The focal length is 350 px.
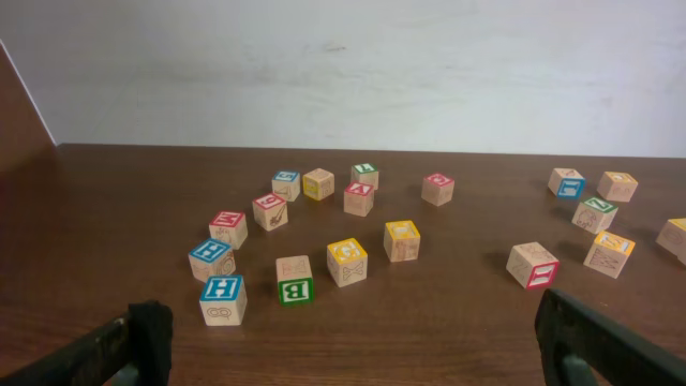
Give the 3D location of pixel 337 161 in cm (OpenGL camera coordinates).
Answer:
(-1.2, 5.5, -58.7)

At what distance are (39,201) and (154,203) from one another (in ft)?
0.531

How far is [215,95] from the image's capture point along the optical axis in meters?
0.588

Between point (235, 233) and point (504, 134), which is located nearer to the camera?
point (235, 233)

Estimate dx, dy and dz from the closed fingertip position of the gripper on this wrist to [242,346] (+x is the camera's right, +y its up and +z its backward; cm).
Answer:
(-8.1, -8.9, -18.3)

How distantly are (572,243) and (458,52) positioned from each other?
0.323 metres

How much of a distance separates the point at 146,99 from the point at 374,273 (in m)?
0.508

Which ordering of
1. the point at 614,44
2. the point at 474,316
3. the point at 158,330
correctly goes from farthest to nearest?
the point at 614,44 > the point at 474,316 > the point at 158,330

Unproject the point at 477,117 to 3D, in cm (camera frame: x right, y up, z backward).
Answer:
(22.6, 13.0, -58.9)

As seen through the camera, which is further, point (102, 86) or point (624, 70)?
point (102, 86)

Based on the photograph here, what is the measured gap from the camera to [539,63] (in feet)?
1.777

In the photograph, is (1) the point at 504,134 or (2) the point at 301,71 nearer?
(2) the point at 301,71

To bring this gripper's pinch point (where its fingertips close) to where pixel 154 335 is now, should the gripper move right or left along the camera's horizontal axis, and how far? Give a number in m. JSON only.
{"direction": "left", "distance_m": 0.046}

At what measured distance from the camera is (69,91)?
0.595m

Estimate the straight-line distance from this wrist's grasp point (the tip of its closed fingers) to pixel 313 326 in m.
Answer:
0.217

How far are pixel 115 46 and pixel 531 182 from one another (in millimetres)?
689

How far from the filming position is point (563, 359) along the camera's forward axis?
8.1cm

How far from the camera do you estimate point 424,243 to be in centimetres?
39.5

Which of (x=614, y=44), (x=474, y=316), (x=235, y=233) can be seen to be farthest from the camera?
(x=614, y=44)

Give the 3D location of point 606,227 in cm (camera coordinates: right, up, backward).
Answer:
(31.7, -4.1, -41.7)

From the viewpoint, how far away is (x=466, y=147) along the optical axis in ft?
2.025

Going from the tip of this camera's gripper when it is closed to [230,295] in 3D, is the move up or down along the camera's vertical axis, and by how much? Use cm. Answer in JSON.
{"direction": "down", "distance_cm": 4.9}

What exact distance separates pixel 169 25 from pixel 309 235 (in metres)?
0.408

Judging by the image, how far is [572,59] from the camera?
0.536 meters

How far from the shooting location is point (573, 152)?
2.014 ft

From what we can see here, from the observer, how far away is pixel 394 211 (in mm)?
453

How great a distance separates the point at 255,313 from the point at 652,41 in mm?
672
